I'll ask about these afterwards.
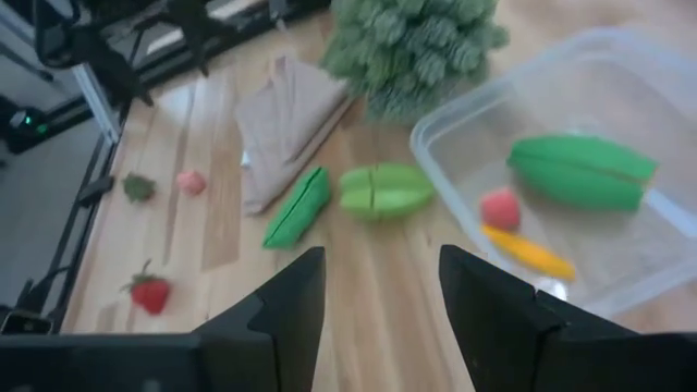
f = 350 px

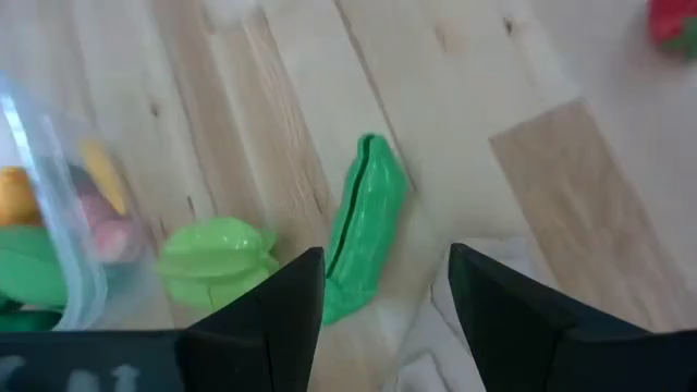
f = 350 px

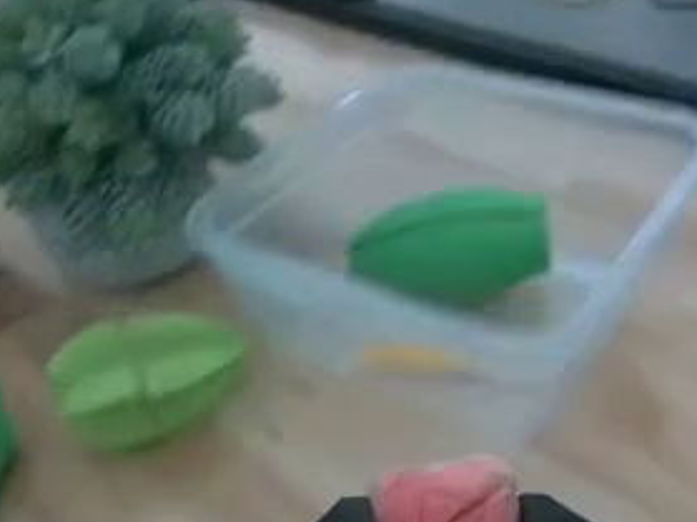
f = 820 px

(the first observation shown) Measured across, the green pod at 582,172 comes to 2 inches.
